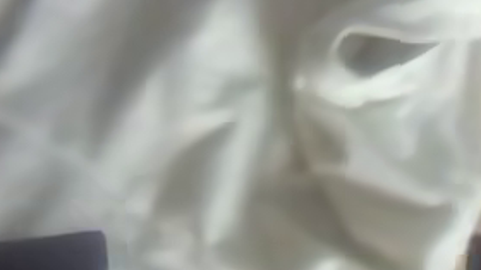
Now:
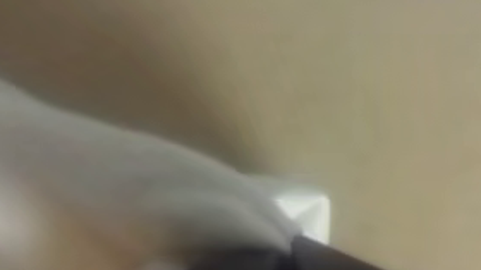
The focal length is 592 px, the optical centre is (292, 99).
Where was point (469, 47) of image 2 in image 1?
out of view
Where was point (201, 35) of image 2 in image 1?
out of view
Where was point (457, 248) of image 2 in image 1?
out of view
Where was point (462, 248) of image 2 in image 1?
out of view
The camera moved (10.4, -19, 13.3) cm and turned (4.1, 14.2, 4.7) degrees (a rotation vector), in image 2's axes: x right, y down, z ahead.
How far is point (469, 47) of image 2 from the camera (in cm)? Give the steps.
Match in image 1: out of view, so can't triangulate
Depth ≈ 27.5 cm
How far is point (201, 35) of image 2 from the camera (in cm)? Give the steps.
Match in image 1: out of view, so can't triangulate
Depth ≈ 24.4 cm
